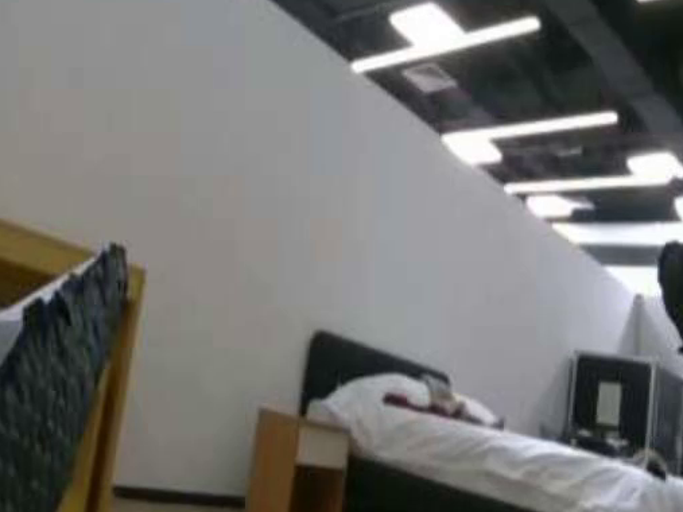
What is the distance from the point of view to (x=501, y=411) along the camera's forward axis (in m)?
5.355

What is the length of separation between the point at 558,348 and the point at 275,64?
11.821ft

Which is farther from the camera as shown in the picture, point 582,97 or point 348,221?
point 582,97

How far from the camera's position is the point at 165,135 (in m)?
3.171

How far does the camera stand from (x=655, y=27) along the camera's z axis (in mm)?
6059

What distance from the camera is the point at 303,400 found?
3.804 metres

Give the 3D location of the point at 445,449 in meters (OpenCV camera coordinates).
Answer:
(0.500, 0.693, 3.119)

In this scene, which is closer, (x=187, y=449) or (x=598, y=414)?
(x=187, y=449)

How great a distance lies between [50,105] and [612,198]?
6781mm

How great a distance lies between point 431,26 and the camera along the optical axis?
6486mm

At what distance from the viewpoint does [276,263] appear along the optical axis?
3.677 meters

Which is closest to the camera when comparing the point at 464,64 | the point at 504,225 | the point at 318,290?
the point at 318,290

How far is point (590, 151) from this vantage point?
778.2 centimetres

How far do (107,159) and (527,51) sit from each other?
4.841 meters

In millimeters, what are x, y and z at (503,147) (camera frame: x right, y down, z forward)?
(1964, -984, 7930)

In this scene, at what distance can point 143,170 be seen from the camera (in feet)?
10.151

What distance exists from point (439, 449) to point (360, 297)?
1.197m

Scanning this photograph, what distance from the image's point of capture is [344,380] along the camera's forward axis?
4.006 meters

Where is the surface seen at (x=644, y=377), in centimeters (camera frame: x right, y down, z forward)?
(277.5, 83.5, 593.9)

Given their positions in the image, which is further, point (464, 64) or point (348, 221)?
point (464, 64)

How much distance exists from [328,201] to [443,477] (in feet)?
4.814

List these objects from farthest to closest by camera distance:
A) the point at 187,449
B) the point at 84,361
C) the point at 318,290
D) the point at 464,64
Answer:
the point at 464,64, the point at 318,290, the point at 187,449, the point at 84,361

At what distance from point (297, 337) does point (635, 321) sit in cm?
511.1
